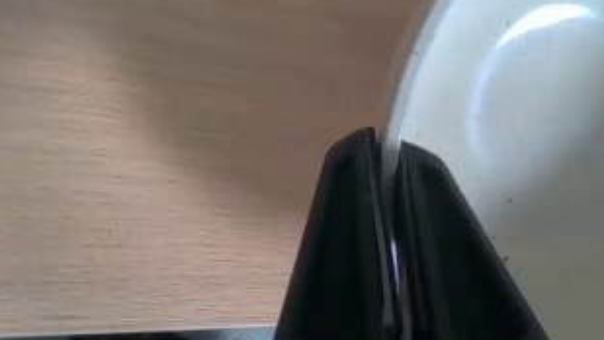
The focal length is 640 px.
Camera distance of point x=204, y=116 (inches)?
6.3 in
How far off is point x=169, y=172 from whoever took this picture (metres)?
0.155 m
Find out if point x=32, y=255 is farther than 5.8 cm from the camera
Yes
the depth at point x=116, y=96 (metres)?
0.150 m
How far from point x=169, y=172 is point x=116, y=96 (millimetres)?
21 mm
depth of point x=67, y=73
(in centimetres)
14.4 cm
